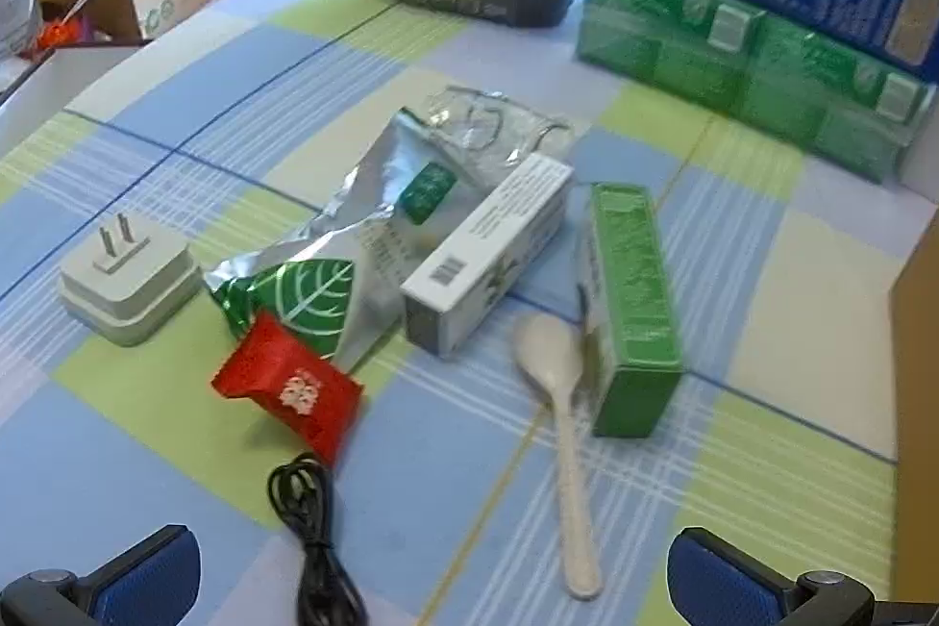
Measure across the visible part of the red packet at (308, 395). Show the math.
Real size ≈ 5.7 cm
Edge pixels: (237, 348), (350, 423)
Size in pixels = √((350 − 237)² + (423 − 348)²) = 136 px
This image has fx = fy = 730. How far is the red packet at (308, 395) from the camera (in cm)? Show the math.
Distance from the camera = focal length × real size / size in pixels = 730 × 5.7 / 136 = 30.6 cm
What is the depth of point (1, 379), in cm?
32.4
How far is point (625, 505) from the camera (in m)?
0.300
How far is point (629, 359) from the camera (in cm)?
28.0
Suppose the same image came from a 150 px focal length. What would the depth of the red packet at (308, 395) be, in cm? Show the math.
Distance from the camera = focal length × real size / size in pixels = 150 × 5.7 / 136 = 6.3 cm
